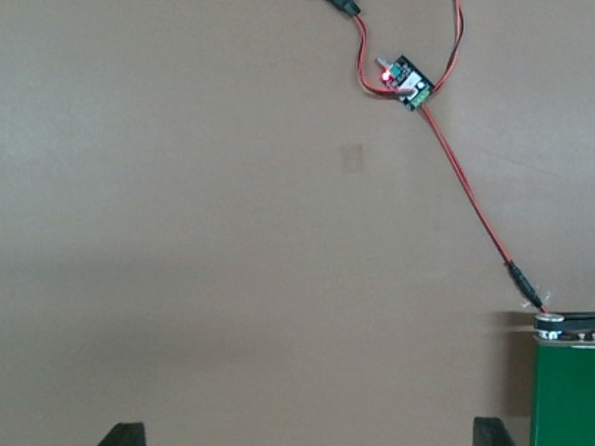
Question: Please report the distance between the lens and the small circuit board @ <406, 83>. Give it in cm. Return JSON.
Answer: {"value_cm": 56.6}

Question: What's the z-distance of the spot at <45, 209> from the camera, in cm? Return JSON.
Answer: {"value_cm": 60.1}

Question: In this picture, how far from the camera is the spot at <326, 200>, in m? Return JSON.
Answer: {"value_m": 0.585}

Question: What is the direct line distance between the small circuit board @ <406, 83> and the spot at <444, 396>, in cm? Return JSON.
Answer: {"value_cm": 33.8}

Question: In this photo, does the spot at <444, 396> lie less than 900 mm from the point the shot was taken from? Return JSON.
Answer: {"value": true}

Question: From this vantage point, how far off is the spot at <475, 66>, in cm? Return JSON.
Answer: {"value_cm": 56.8}

